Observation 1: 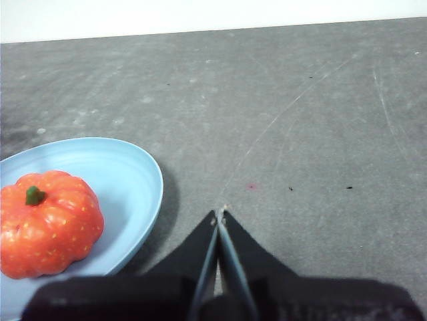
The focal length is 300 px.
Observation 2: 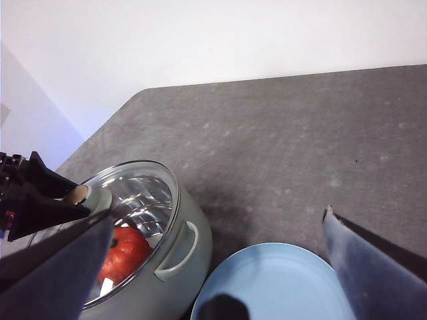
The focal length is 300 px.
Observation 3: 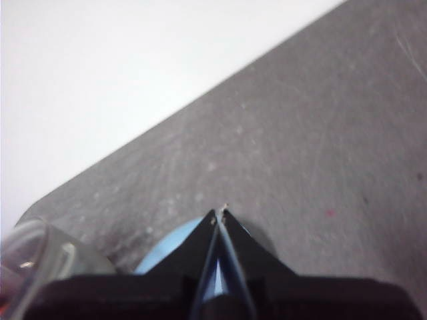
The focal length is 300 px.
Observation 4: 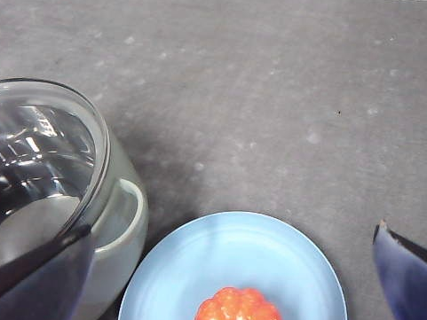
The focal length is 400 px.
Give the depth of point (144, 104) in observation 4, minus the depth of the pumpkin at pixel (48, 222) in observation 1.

36.9 cm

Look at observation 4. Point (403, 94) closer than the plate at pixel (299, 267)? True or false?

False

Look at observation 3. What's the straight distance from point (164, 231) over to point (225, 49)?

48.1 cm

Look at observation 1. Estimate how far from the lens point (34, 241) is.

19.5 cm

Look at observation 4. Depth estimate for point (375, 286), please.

36.7 cm

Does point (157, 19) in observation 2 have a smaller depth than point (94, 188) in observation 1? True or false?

False

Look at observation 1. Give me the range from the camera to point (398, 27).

61.2 cm

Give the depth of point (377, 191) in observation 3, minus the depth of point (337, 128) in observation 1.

-5.1 cm

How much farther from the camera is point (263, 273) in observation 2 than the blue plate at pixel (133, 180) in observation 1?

11.7 cm

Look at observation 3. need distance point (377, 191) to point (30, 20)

78.6 cm

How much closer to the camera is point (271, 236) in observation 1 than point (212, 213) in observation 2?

29.2 cm

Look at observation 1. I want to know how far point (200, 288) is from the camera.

7.9 cm

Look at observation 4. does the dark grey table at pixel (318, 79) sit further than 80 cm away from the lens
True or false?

False

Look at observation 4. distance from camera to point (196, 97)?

56.3 cm

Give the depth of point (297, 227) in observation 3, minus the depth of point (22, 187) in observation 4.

-13.0 cm

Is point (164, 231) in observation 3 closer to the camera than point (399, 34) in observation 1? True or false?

True

